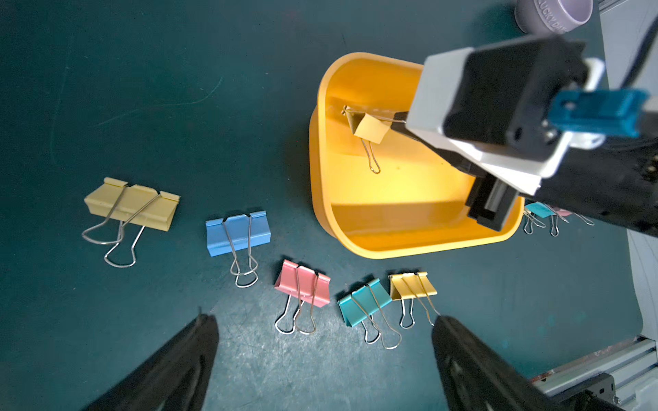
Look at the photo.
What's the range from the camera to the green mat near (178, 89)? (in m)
It's about 0.201 m away.
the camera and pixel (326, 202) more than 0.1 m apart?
Yes.
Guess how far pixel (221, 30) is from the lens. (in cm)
The depth is 21.7 cm.
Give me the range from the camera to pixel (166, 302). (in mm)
The camera is 186 mm from pixel (166, 302).
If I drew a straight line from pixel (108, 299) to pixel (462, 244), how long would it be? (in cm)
About 29.6 cm, straight-line.
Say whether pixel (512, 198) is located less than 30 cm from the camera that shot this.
Yes.
